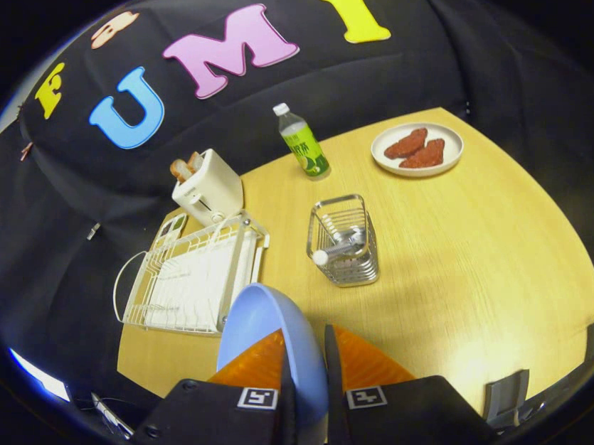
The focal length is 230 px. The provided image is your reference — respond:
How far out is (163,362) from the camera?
1.208 feet

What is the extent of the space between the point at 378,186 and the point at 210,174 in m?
0.37

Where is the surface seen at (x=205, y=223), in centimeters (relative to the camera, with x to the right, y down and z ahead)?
(-24.1, 0.1, 58.6)

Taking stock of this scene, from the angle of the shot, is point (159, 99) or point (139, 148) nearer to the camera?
point (159, 99)

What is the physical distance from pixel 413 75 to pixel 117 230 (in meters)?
1.45

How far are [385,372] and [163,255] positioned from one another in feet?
2.42

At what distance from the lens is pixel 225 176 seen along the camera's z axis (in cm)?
59.8

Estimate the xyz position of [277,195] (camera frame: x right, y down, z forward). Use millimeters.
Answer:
(-49, -79, 582)

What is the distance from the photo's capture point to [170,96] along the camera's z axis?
0.55 metres

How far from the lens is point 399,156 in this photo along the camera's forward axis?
17.56 inches

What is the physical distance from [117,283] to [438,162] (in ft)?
4.33

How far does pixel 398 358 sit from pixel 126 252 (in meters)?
1.24

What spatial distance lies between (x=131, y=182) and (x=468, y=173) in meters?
1.09

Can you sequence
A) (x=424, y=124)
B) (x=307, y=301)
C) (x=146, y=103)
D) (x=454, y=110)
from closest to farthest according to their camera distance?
1. (x=307, y=301)
2. (x=424, y=124)
3. (x=146, y=103)
4. (x=454, y=110)

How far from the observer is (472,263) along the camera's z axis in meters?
0.24

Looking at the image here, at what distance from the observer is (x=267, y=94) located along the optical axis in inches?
23.76

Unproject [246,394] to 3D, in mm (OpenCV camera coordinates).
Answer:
(-20, 70, 60)

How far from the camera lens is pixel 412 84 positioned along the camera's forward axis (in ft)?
1.91

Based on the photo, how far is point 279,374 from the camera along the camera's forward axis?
0.267 feet

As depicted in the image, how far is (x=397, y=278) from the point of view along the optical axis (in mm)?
284

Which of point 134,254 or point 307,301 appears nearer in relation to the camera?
point 307,301

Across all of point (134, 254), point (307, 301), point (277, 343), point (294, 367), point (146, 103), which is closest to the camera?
point (294, 367)

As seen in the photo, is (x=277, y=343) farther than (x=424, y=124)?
No
